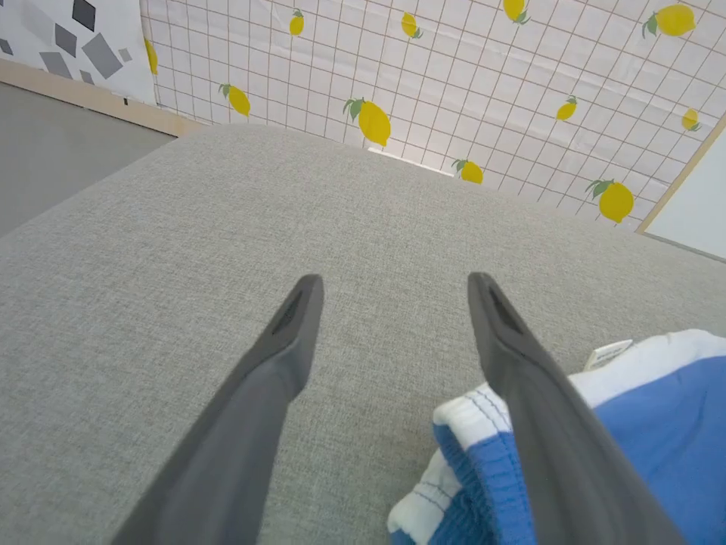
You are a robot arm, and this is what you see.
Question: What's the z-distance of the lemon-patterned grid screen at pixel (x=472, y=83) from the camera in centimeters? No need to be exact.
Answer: about 73 centimeters

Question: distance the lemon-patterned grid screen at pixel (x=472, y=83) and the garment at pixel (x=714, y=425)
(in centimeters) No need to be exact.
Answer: about 74 centimeters

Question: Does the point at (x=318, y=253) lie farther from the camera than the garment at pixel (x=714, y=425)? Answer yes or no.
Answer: yes

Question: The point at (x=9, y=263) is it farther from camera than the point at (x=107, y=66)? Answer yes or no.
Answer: no

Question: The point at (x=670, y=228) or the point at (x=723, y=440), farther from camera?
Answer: the point at (x=670, y=228)

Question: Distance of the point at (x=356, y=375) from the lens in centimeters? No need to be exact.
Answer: about 18 centimeters

